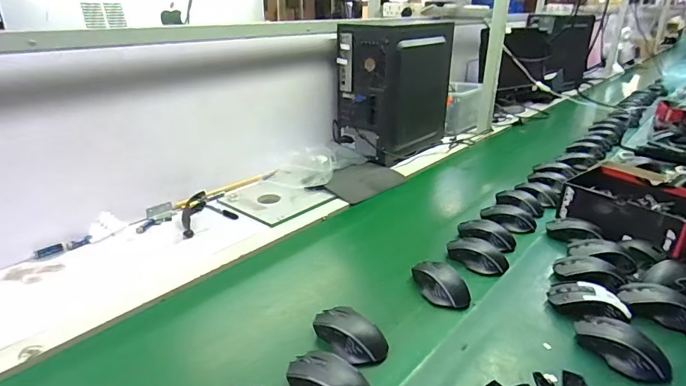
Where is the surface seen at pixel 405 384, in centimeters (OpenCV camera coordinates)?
(8.0, 24.4, 55.6)

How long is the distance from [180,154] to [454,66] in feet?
4.281

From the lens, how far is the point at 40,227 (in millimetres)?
838

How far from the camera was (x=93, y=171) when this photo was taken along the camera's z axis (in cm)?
88.9

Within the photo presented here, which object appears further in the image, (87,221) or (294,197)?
(294,197)

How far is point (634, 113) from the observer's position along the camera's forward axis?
185.0 centimetres

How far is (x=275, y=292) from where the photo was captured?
0.755m

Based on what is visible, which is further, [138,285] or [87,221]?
[87,221]

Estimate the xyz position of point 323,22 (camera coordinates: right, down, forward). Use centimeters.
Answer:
(-5.2, -45.8, 117.4)

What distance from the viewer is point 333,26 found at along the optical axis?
1.177m

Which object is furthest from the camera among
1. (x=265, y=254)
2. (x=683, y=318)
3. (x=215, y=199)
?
(x=215, y=199)

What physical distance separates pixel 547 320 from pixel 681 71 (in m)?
2.166

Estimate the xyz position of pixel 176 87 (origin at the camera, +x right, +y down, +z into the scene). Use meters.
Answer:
(-0.372, -0.235, 0.984)

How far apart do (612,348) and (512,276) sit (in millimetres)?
194

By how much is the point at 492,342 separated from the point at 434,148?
849mm

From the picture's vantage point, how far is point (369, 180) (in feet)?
3.848

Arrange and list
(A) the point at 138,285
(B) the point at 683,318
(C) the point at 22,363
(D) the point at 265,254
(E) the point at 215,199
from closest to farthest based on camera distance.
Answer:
(C) the point at 22,363 → (B) the point at 683,318 → (A) the point at 138,285 → (D) the point at 265,254 → (E) the point at 215,199

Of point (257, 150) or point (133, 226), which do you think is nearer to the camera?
point (133, 226)

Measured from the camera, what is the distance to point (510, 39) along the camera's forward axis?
2.009 meters

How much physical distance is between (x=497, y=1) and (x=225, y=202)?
1087 millimetres

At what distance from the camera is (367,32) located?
1.145m

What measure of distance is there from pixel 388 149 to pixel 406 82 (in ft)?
0.627

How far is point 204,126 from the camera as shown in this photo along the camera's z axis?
3.432ft
